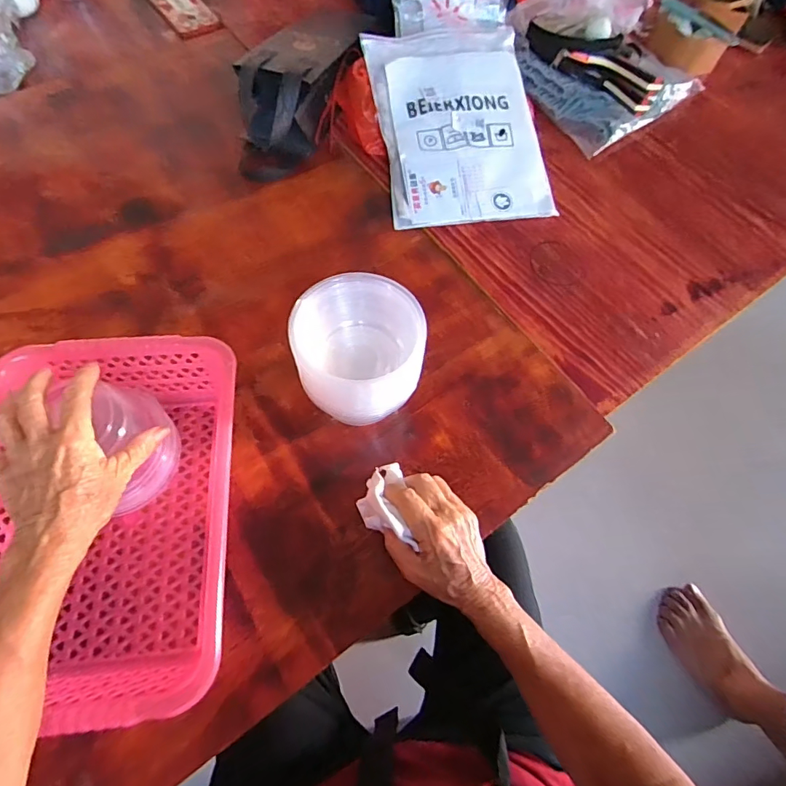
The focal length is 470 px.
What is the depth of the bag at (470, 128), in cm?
66.9
